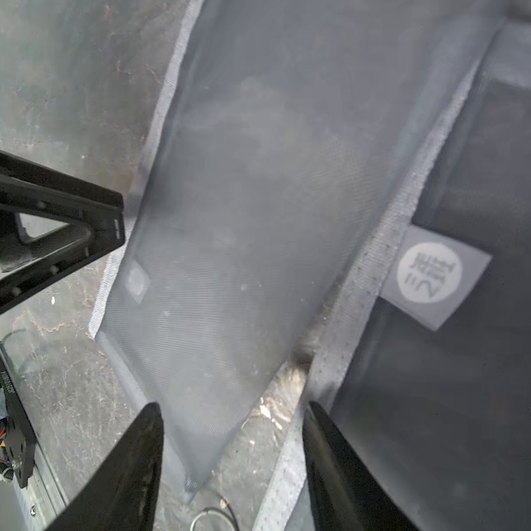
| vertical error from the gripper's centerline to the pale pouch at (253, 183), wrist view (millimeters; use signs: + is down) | -59 |
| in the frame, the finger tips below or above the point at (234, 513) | above |
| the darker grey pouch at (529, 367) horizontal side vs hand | right |
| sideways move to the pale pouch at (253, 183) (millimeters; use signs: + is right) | +7 |
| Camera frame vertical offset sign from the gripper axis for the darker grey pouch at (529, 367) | up |
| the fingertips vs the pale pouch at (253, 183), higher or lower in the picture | lower |
